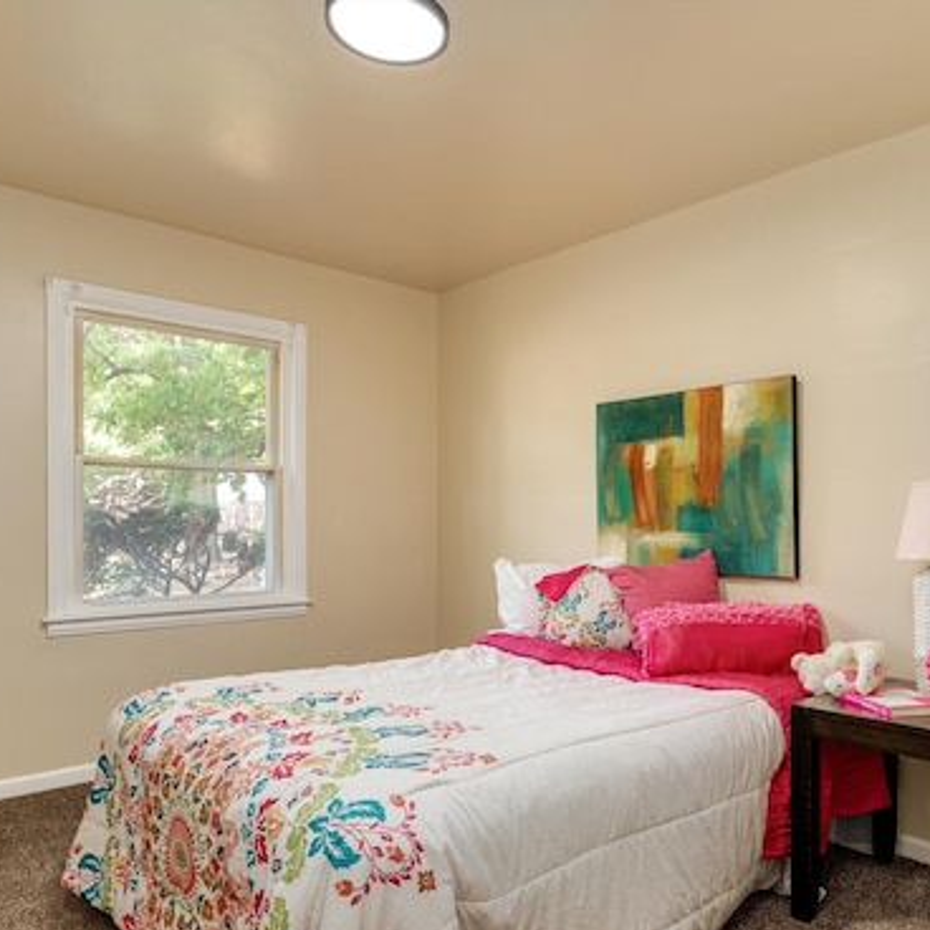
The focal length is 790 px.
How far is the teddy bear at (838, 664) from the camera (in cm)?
236.3
